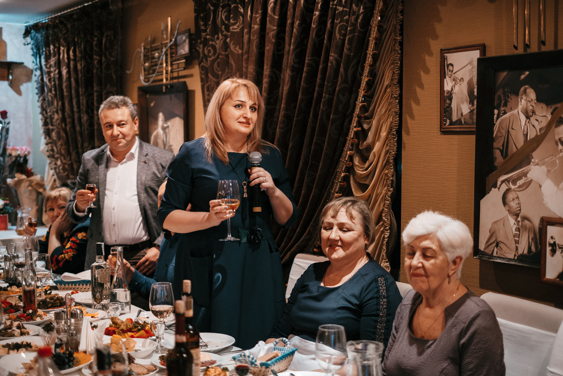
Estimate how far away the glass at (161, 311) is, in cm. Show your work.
Endpoints: (161, 282), (161, 353)
Actual size ≈ 25.2 cm
Apparent size = 353 - 282 = 71 px
Focal length ≈ 830 px
Depth = focal length · actual size / apparent size = 830 · 25.2 / 71 = 294.6 cm
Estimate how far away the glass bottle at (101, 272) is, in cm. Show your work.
Endpoints: (99, 242), (101, 309)
Actual size ≈ 28.5 cm
Apparent size = √((101 - 99)² + (309 - 242)²) = 67 px
Depth = focal length · actual size / apparent size = 830 · 28.5 / 67 = 353.1 cm
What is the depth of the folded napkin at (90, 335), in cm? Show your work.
Endpoints: (87, 318), (81, 351)
Actual size ≈ 11.5 cm
Apparent size = √((87 - 81)² + (351 - 318)²) = 34 px
Depth = focal length · actual size / apparent size = 830 · 11.5 / 34 = 280.7 cm
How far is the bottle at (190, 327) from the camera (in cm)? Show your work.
Endpoints: (186, 279), (197, 375)
Actual size ≈ 29.4 cm
Apparent size = √((197 - 186)² + (375 - 279)²) = 97 px
Depth = focal length · actual size / apparent size = 830 · 29.4 / 97 = 251.6 cm
